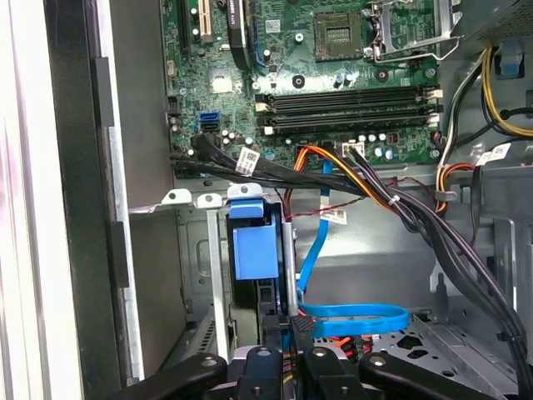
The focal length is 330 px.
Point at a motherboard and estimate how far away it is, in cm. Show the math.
Position in the image: (275, 77)
Opposite edges: (166, 82), (437, 82)
Span in the image = 437 − 166 = 271 px
Real span ≈ 24.8 cm
Depth = focal length × real span / span in the image = 330 × 24.8 / 271 = 30.2 cm
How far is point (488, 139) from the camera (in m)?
0.304
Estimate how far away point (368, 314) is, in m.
0.188
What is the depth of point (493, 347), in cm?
24.7
